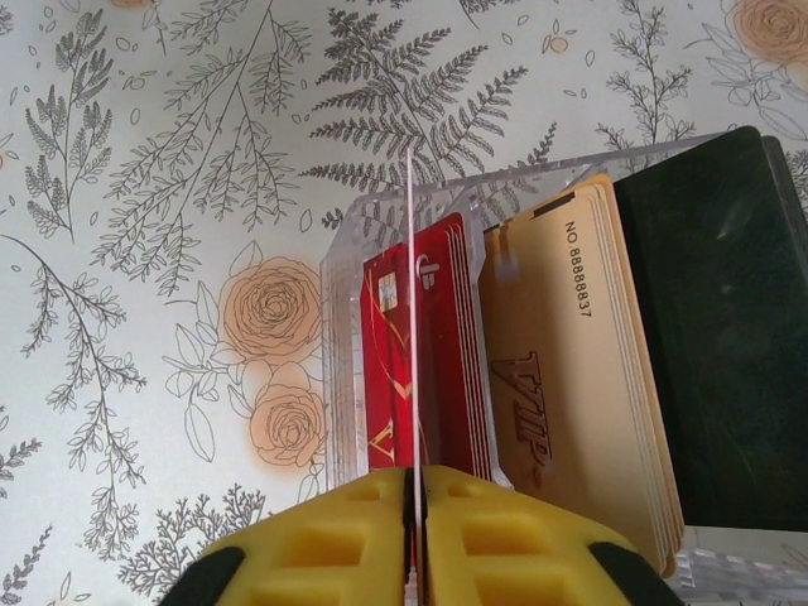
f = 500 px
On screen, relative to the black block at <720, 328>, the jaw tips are lower.
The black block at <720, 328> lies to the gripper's right.
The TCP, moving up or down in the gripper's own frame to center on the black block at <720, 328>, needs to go 2.0 cm up.
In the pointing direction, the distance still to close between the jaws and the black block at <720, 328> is 2.7 cm.
